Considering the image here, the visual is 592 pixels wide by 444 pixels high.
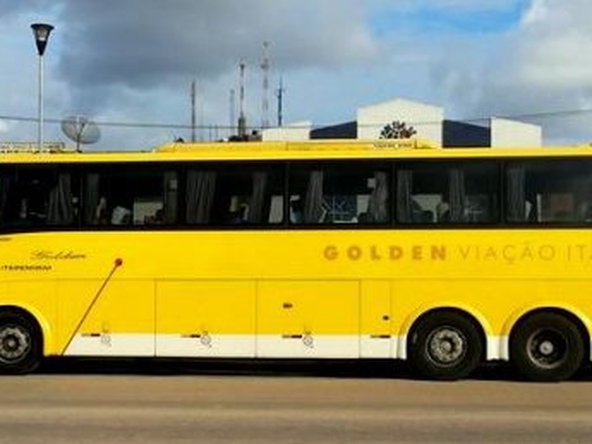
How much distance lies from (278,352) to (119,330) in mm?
2435

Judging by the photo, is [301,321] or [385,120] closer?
[301,321]

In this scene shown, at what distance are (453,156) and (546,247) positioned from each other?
1872mm

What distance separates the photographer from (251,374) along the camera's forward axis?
16.0m

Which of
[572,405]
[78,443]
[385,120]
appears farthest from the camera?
[385,120]

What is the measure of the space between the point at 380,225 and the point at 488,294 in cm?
186

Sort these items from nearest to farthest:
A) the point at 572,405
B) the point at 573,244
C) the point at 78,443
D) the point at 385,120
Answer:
the point at 78,443 → the point at 572,405 → the point at 573,244 → the point at 385,120

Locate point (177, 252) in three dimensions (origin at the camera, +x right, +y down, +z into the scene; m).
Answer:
(-1.76, 0.46, 15.49)

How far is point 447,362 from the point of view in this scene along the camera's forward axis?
48.7 feet

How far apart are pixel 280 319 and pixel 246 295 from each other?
2.03 ft

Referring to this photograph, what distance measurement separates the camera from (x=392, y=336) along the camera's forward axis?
49.4 feet

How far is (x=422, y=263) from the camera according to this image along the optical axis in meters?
15.0

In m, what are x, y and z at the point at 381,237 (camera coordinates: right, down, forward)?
(1.25, 0.23, 15.10)

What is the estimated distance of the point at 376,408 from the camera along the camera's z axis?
460 inches

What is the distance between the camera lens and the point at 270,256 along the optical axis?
15.3 meters

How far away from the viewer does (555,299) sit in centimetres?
1467

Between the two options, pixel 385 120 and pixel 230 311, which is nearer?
pixel 230 311

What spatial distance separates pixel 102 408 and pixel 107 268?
4.17 m

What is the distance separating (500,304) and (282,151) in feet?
12.8

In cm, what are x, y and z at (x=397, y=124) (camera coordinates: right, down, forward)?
(450, -433, 4602)

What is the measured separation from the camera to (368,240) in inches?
595

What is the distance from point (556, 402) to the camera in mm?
12317

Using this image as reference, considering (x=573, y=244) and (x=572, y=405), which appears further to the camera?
(x=573, y=244)
